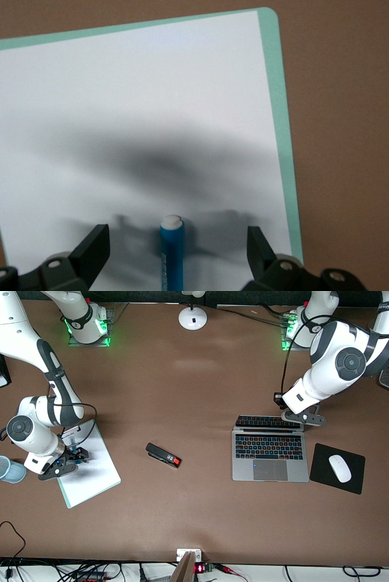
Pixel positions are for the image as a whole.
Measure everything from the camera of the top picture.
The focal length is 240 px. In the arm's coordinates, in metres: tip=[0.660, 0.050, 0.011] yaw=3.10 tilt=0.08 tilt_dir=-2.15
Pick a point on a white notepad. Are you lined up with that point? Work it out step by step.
White notepad: at (151, 121)
Going straight down, the gripper lands at: (180, 229)
Offset right in the image: about -0.019 m
Offset up in the image: about 0.077 m
Image right, in the arm's axes = (cos(yaw), sin(yaw)) = (cos(3.10), sin(3.10)) = (-0.999, 0.042)
Image up, in the arm's axes = (-sin(yaw), cos(yaw)) = (-0.042, -0.999)
Move = offset right * image right + offset up * image up = -0.019 * (-0.999, 0.042) + 0.077 * (-0.042, -0.999) = (0.016, -0.078) m
New position = tip + move = (0.660, 0.050) + (0.016, -0.078) = (0.676, -0.028) m
Distance to move = sqrt(0.016^2 + (-0.078)^2) = 0.080 m
Lined up (within 0.02 m)? 0.080 >= 0.02, so no
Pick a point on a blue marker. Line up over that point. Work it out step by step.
Blue marker: at (172, 255)
Going straight down, the gripper lands at: (180, 229)
Offset right in the image: about -0.006 m
Offset up in the image: about -0.017 m
Image right, in the arm's axes = (cos(yaw), sin(yaw)) = (cos(3.10), sin(3.10)) = (-0.999, 0.042)
Image up, in the arm's axes = (-sin(yaw), cos(yaw)) = (-0.042, -0.999)
Move = offset right * image right + offset up * image up = -0.006 * (-0.999, 0.042) + (-0.017) * (-0.042, -0.999) = (0.007, 0.017) m
New position = tip + move = (0.660, 0.050) + (0.007, 0.017) = (0.667, 0.067) m
Distance to move = sqrt(0.007^2 + 0.017^2) = 0.018 m
Lined up to begin with (within 0.02 m)? 0.018 < 0.02, so yes
